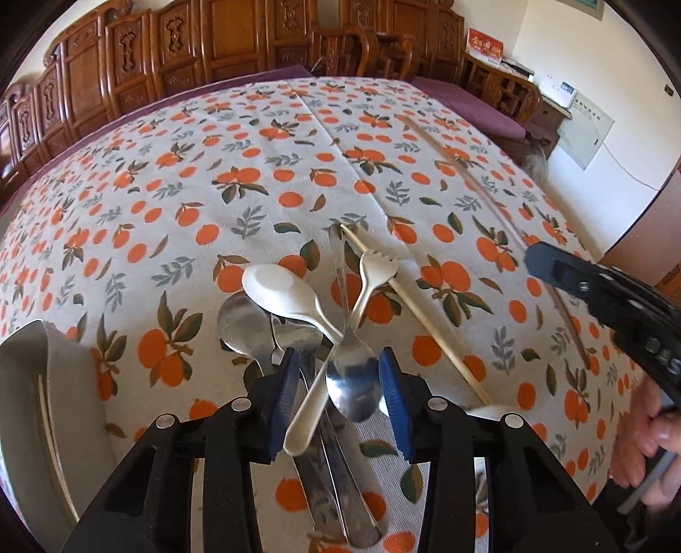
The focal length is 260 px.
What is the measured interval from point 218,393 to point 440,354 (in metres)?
0.139

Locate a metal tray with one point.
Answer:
[26, 383]

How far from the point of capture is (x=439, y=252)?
199 mm

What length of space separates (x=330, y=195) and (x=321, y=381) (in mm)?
157

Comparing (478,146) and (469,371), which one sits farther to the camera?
(478,146)

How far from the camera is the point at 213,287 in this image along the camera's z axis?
6.48 inches

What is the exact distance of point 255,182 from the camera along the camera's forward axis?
22.1 centimetres

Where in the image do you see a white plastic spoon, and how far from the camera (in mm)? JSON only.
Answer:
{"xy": [281, 292], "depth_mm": 144}

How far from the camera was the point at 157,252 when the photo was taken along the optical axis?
17.4cm

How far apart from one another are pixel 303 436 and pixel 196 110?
1.608ft

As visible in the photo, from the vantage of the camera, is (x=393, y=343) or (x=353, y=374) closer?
(x=353, y=374)

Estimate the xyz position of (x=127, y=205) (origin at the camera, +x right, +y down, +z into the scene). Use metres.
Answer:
(-0.227, -0.090, 0.199)

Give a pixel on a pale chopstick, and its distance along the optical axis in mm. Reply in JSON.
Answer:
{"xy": [409, 304], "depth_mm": 170}

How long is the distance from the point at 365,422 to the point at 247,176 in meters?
0.231

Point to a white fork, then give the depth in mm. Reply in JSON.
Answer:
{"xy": [375, 272], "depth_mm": 156}

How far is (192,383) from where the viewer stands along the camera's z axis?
132 millimetres

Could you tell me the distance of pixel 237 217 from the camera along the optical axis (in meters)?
0.198

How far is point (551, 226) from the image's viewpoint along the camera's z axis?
9.82 inches

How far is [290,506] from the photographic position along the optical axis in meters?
0.104

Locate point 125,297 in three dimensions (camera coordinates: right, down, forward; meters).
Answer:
(-0.165, 0.006, 0.152)

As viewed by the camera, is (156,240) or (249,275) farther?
(156,240)
